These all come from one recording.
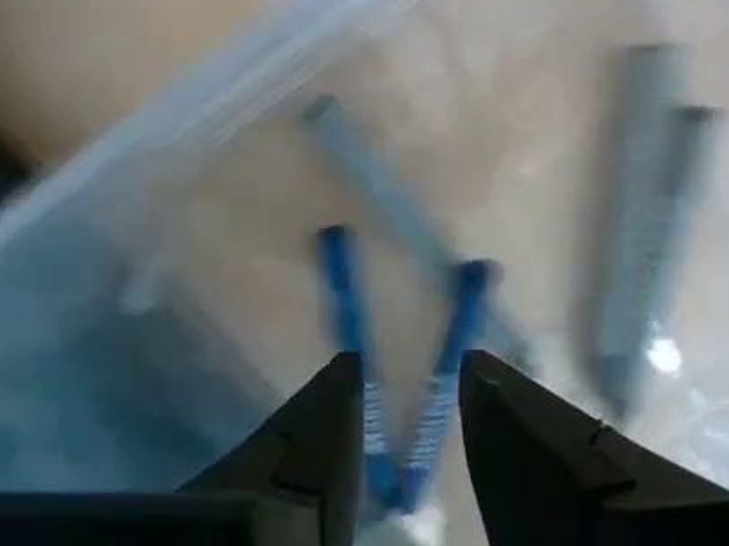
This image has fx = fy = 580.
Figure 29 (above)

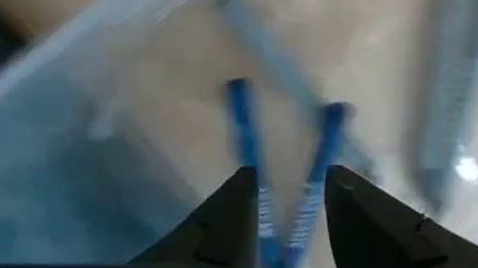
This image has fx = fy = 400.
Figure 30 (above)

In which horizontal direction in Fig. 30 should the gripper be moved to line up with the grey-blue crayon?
Right.
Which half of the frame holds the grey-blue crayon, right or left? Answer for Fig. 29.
Right.
